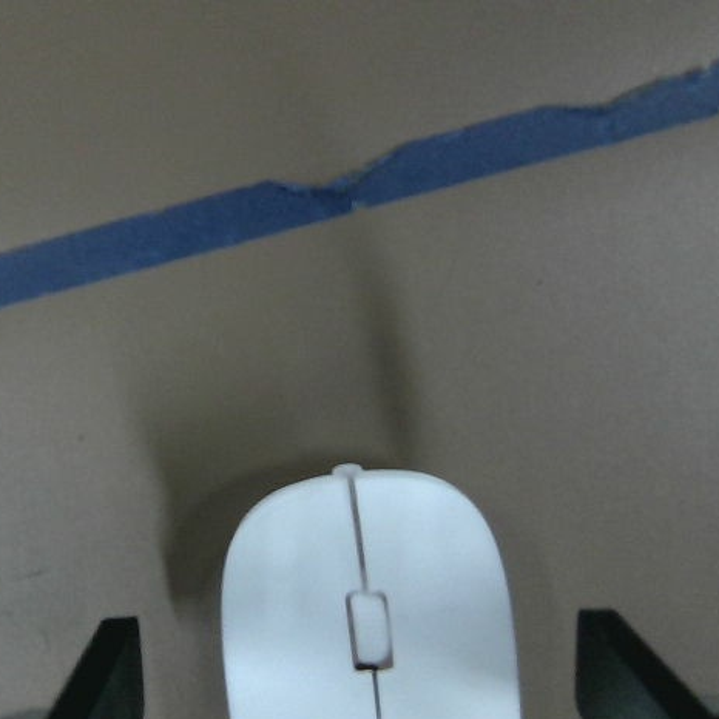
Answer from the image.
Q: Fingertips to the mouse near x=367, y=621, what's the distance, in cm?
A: 2.4
